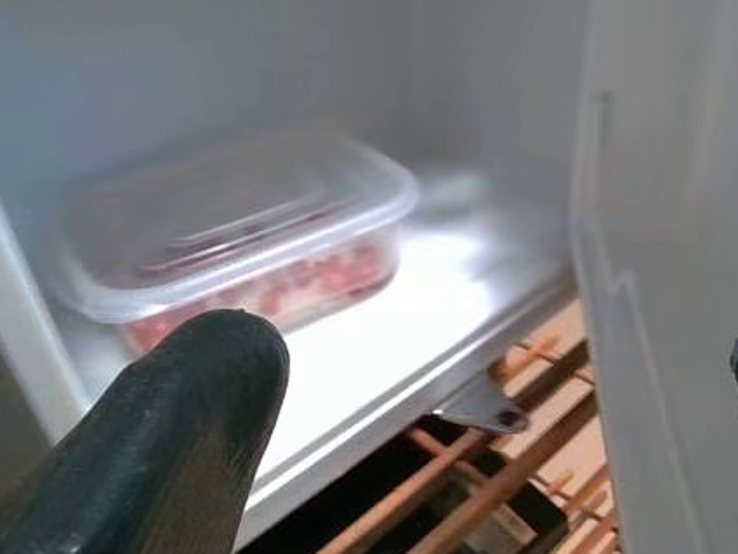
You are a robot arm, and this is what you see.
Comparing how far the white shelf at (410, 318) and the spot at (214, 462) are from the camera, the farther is the white shelf at (410, 318).
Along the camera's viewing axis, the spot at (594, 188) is 14 in out.
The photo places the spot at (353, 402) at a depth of 14 in.
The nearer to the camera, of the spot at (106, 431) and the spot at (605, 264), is the spot at (106, 431).
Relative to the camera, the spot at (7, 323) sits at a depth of 8 in.
